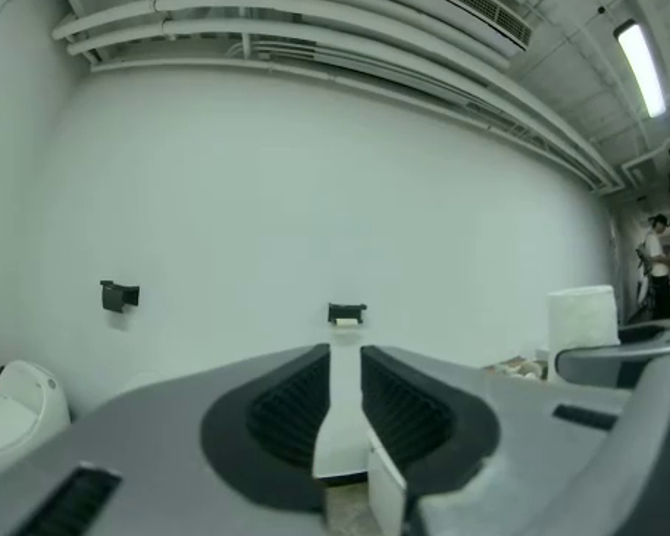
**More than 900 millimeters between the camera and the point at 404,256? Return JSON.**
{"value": true}

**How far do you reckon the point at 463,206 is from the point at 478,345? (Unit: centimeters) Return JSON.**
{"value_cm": 97.2}

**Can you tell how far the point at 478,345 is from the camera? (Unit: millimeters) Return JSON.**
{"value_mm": 1317}

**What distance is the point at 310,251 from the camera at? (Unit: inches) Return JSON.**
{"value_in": 43.6}

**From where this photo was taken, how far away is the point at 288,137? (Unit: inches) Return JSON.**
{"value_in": 43.4}

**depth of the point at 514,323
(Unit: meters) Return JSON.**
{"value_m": 1.411}

